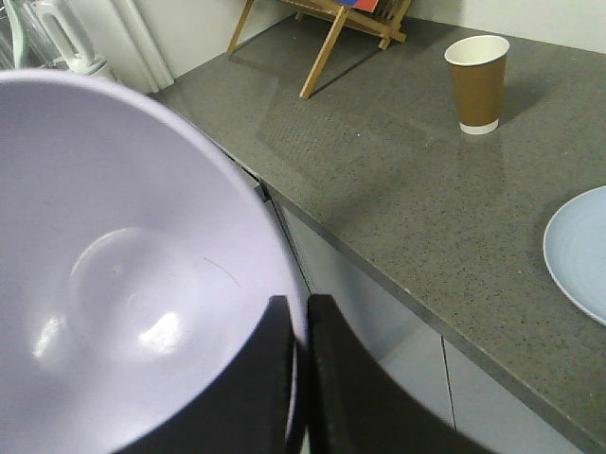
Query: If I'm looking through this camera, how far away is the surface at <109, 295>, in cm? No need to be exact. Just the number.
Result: 17
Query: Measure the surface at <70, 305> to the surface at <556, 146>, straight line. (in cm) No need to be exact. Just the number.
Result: 70
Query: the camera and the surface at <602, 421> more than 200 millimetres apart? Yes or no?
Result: yes
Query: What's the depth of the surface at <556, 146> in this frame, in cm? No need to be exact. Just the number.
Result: 69
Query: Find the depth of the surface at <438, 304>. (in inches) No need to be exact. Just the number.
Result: 21
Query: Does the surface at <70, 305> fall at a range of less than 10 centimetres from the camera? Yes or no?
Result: no
